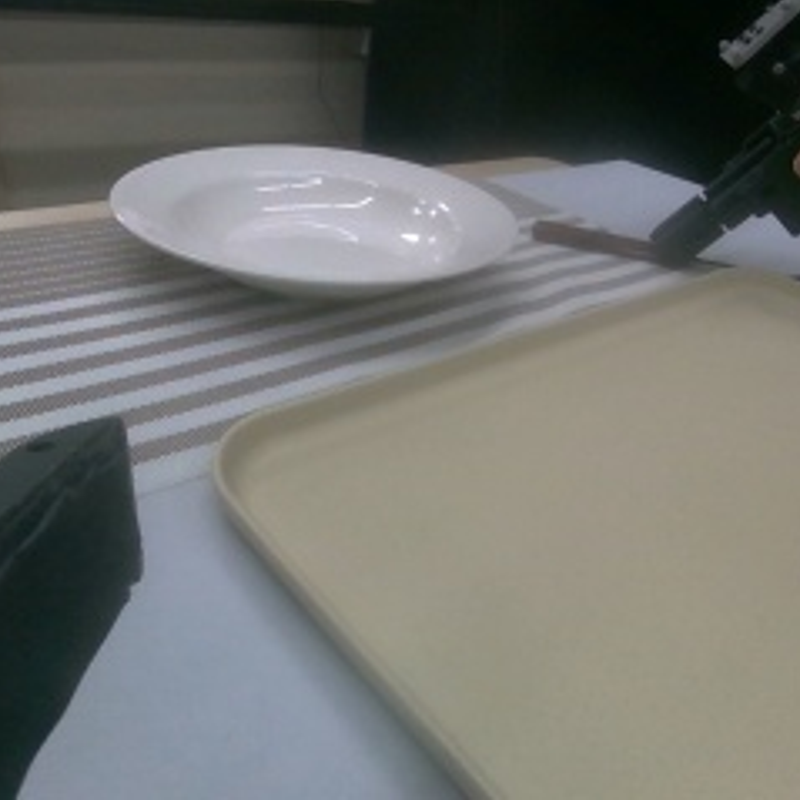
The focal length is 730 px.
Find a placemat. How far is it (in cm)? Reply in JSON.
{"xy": [8, 333], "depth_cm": 30.5}
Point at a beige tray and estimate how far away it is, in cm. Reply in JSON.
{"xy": [527, 510], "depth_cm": 24.3}
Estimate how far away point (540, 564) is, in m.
0.222
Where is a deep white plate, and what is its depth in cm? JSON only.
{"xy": [316, 222], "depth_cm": 44.4}
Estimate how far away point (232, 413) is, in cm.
27.5
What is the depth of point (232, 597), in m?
0.201
